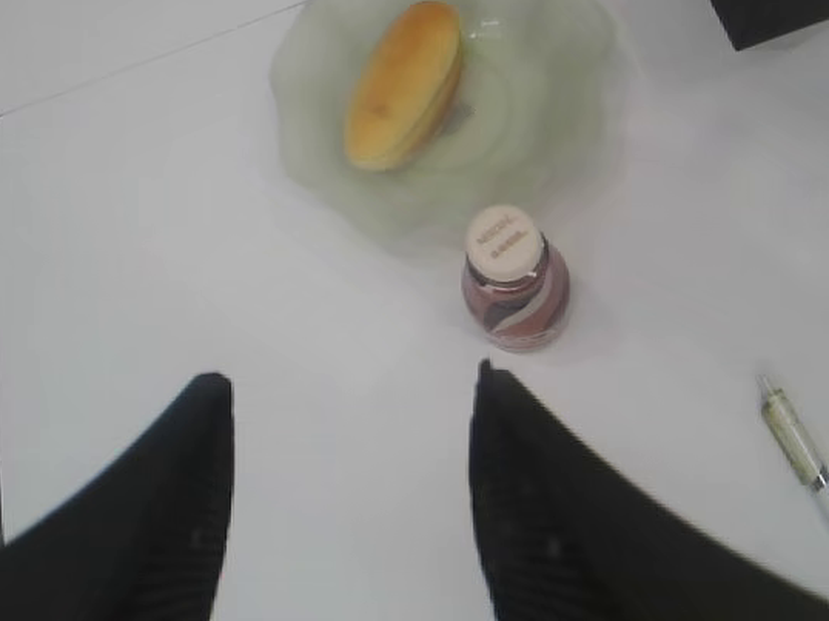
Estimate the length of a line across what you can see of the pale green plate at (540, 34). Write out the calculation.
Real size: about 21.0 cm
Edge pixels: (278, 106), (609, 50)
Size in the image = sqrt((609 - 278)^2 + (106 - 50)^2) = 336 px
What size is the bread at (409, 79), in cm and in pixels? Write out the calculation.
Real size: about 11.6 cm
Edge pixels: (368, 168), (445, 5)
Size in the image = sqrt((445 - 368)^2 + (168 - 5)^2) = 180 px
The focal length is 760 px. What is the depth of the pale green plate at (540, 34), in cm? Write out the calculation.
Distance from the camera = focal length * real size / size in the image = 760 * 21.0 / 336 = 47.5 cm
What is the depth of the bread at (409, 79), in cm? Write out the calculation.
Distance from the camera = focal length * real size / size in the image = 760 * 11.6 / 180 = 49.0 cm
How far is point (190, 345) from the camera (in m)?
0.533
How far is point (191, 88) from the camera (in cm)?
59.3
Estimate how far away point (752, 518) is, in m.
0.412
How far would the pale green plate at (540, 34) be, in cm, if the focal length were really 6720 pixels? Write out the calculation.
Distance from the camera = focal length * real size / size in the image = 6720 * 21.0 / 336 = 420.0 cm
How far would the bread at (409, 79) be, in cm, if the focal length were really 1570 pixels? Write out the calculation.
Distance from the camera = focal length * real size / size in the image = 1570 * 11.6 / 180 = 101.2 cm
